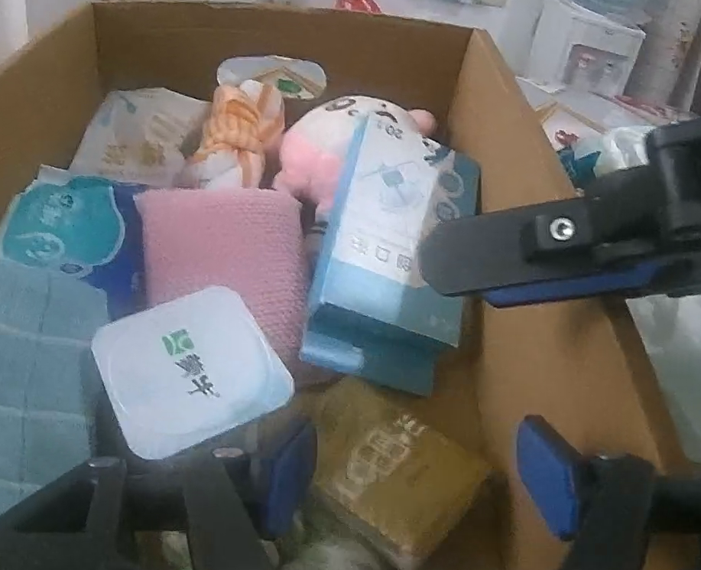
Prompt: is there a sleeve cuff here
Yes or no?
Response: no

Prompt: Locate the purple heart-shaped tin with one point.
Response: No purple heart-shaped tin in view, so I can't say.

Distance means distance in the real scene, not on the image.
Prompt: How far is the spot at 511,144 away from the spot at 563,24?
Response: That's roughly 158.6 centimetres.

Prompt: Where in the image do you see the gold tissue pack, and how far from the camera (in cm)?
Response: 396,476, 22.0 centimetres

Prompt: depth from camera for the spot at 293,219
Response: Close to 31.0 centimetres.

